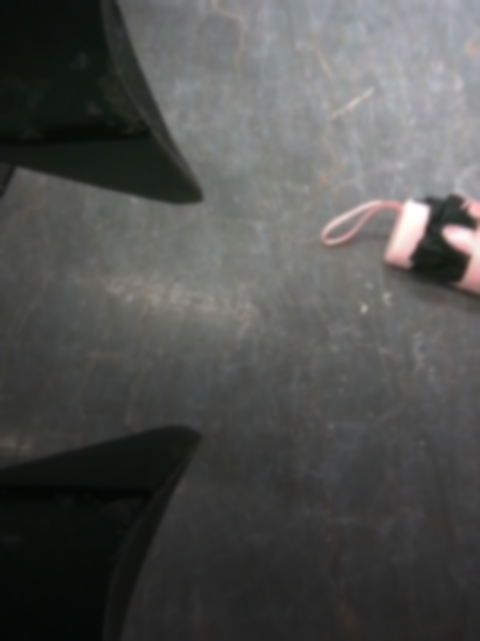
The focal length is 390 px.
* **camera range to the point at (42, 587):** 6.3 centimeters
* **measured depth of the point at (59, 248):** 35.4 centimeters
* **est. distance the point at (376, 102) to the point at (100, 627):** 48.2 centimeters
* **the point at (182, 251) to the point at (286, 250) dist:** 9.4 centimeters
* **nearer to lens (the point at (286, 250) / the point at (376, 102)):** The point at (286, 250)
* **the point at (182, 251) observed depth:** 35.5 centimeters
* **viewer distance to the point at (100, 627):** 5.3 centimeters
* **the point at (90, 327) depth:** 33.2 centimeters
